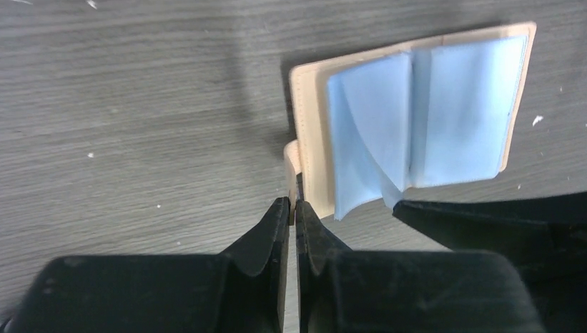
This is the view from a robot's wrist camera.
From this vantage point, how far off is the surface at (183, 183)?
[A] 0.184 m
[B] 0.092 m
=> A
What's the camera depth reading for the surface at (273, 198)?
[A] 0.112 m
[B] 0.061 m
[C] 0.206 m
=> C
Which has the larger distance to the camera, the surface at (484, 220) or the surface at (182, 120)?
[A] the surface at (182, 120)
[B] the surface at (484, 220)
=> A
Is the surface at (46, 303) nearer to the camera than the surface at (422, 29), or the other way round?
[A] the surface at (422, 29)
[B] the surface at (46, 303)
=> B
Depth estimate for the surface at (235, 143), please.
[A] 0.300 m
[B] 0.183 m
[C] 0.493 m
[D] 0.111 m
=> B
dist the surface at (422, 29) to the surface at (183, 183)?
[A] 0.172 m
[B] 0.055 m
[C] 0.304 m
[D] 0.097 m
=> A
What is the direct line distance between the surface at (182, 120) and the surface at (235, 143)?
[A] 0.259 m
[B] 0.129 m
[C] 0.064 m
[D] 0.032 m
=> D
